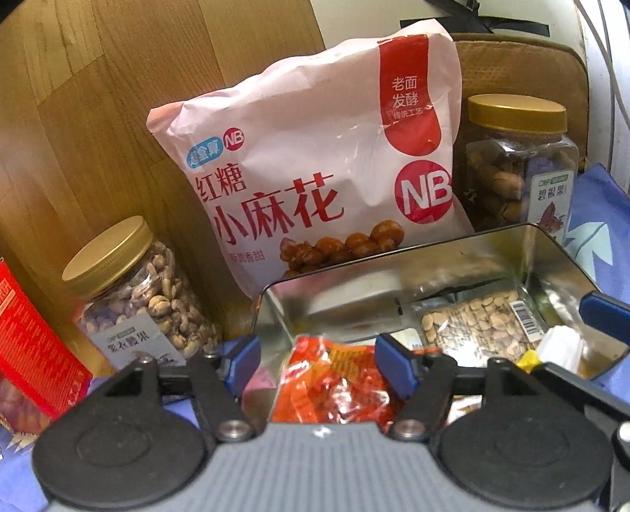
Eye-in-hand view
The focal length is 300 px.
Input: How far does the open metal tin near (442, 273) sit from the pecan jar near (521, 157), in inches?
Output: Best guess: 4.3 inches.
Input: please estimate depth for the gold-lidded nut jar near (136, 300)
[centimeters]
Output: 18.6 centimeters from the camera.
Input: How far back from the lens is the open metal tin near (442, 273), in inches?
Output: Approximately 7.8 inches.
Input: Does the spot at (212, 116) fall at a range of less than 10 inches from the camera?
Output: Yes
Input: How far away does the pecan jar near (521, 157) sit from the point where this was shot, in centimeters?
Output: Somewhere near 17.2 centimeters.
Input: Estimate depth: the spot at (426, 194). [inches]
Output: 7.3 inches or so.
